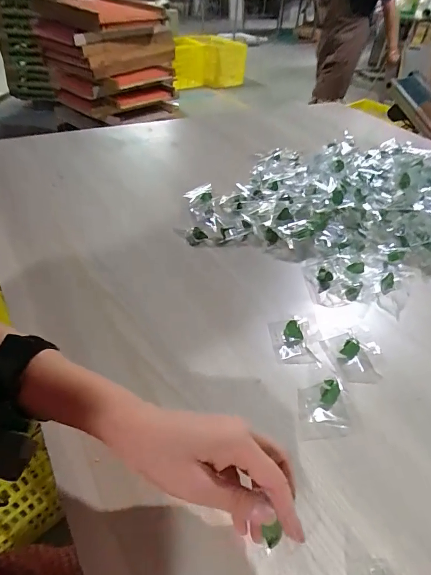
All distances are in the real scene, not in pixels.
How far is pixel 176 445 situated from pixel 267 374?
0.599 ft

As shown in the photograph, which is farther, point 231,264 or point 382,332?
point 231,264

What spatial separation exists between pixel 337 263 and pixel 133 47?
4.825ft

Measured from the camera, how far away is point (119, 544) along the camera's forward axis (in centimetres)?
28.0

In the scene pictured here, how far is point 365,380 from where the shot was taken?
0.424m

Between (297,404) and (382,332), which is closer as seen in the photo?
(297,404)

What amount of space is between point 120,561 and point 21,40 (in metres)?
2.101

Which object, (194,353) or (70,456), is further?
(194,353)

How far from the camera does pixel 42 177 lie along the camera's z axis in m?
0.715

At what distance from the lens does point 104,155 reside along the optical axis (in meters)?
0.797

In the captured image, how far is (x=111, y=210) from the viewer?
693 millimetres

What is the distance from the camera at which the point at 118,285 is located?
0.500 m

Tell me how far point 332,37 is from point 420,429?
2.565m

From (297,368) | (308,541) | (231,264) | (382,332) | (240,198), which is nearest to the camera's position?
(308,541)

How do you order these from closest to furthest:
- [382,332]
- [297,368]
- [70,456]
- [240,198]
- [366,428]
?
1. [70,456]
2. [366,428]
3. [297,368]
4. [382,332]
5. [240,198]

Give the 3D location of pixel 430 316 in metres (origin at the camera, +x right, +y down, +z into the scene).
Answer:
(0.307, 0.041, 0.515)

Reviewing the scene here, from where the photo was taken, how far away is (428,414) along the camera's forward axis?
40.0 centimetres

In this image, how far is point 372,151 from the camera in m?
0.771

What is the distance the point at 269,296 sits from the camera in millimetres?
512

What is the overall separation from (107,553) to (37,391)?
135 millimetres

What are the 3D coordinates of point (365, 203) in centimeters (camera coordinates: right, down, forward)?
(27.4, -15.4, 66.2)

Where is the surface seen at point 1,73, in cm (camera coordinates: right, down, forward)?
(-117.0, -116.7, 197.3)

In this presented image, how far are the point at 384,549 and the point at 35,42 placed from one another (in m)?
2.047
